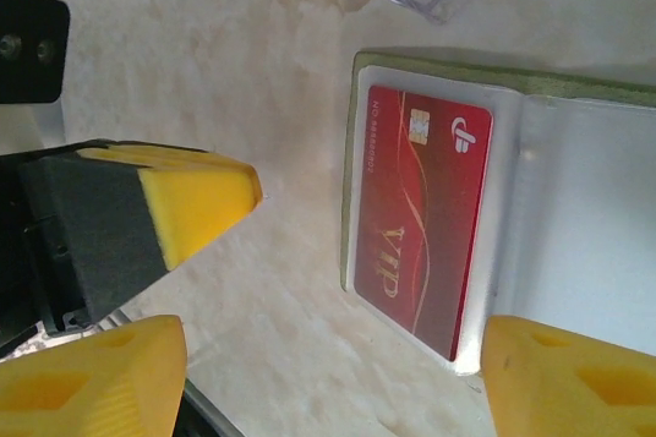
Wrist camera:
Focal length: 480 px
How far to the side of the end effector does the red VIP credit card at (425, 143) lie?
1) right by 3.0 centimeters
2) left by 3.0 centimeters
1) right by 3.0 centimeters
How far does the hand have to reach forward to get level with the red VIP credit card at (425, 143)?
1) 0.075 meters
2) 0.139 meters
1) 0.075 meters
